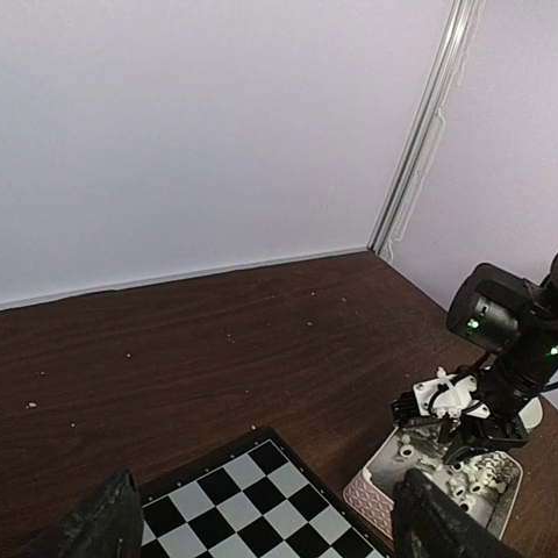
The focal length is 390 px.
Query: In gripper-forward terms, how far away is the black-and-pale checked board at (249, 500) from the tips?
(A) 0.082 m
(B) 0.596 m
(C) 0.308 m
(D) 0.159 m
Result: D
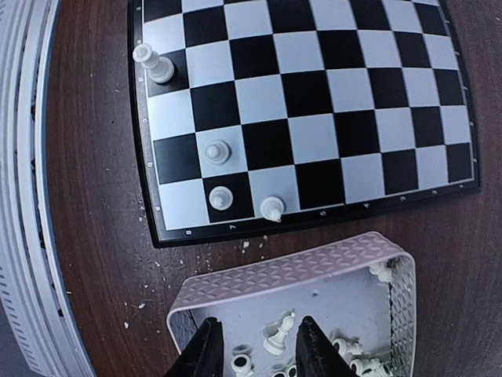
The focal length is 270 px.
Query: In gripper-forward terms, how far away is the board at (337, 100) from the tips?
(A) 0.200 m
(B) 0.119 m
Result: B
